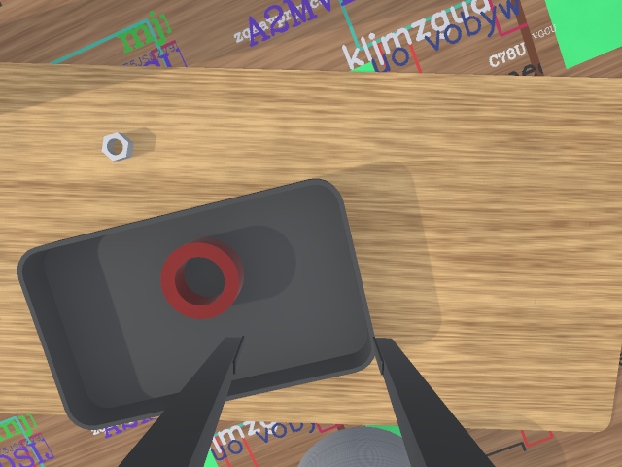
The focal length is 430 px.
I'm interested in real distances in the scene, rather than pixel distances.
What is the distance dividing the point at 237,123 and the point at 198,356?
16.3cm

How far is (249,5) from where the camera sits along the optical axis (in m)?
0.270

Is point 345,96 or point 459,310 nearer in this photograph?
point 345,96

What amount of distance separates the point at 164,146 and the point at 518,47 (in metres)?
0.237

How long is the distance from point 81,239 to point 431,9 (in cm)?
26.4

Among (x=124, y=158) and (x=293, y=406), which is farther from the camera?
(x=293, y=406)

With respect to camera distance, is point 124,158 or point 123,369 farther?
point 123,369

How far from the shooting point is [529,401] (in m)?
0.306

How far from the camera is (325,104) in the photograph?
27.7 centimetres

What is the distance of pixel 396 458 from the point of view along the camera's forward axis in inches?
11.13

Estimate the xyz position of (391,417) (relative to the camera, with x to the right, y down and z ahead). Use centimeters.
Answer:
(5.8, 13.3, 30.9)

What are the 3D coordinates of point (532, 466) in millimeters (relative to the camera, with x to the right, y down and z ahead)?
(163, 172, 316)

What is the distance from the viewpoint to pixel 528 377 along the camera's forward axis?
304 mm

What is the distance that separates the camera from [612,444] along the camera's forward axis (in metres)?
0.312

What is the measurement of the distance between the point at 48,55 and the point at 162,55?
7.4cm

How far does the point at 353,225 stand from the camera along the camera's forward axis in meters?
0.289

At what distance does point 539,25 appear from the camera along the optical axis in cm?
27.0
